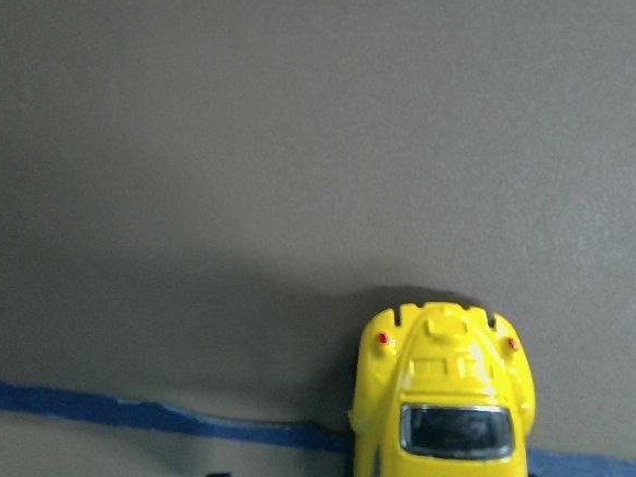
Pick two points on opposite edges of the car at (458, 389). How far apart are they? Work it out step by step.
Physical size ~ 4.6 cm
Edges: (355, 389), (534, 389)
Size in pixels = 534 - 355 = 179 px
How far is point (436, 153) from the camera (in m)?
0.14
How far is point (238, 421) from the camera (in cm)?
15.6
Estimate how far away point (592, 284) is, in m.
0.14
